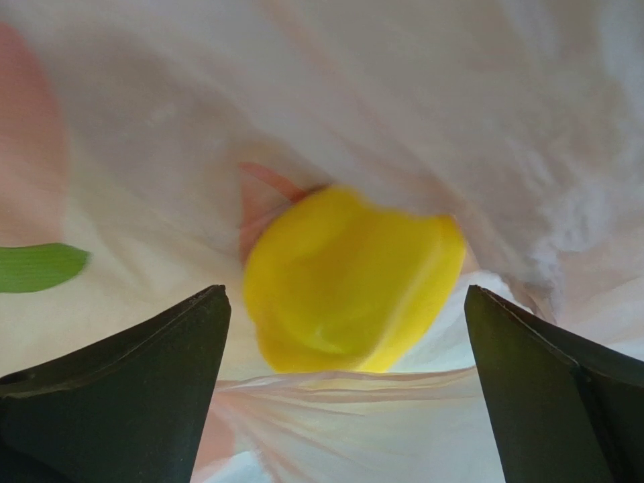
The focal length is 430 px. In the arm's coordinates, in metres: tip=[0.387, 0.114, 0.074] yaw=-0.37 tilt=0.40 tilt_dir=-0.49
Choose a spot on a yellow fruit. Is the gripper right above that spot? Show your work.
Yellow fruit: pixel (355, 262)
Spot straight below the gripper: (296, 184)
Gap right in the image ~ 0.010 m
Gap up in the image ~ -0.013 m
Image right, in the arm's axes = (cos(yaw), sin(yaw)) = (cos(-0.37), sin(-0.37)) = (0.932, -0.362)
Image up, in the arm's axes = (-sin(yaw), cos(yaw)) = (0.362, 0.932)
Move = gap right * image right + gap up * image up = 0.010 * (0.932, -0.362) + (-0.013) * (0.362, 0.932) = (0.005, -0.016) m
Goal = tip + move = (0.387, 0.114) + (0.005, -0.016) = (0.392, 0.098) m
Distance to move = sqrt(0.005**2 + (-0.016)**2) = 0.017 m
Lined up (within 0.02 m)? 0.017 < 0.02, so yes
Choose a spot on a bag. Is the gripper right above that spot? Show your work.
Bag: pixel (137, 121)
Spot straight below the gripper: (296, 184)
Gap right in the image ~ -0.047 m
Gap up in the image ~ 0.045 m
Image right, in the arm's axes = (cos(yaw), sin(yaw)) = (cos(-0.37), sin(-0.37)) = (0.932, -0.362)
Image up, in the arm's axes = (-sin(yaw), cos(yaw)) = (0.362, 0.932)
Move = gap right * image right + gap up * image up = -0.047 * (0.932, -0.362) + 0.045 * (0.362, 0.932) = (-0.028, 0.059) m
Goal = tip + move = (0.387, 0.114) + (-0.028, 0.059) = (0.359, 0.173) m
Distance to move = sqrt((-0.028)**2 + 0.059**2) = 0.065 m
Lined up (within 0.02 m)? 0.065 >= 0.02, so no
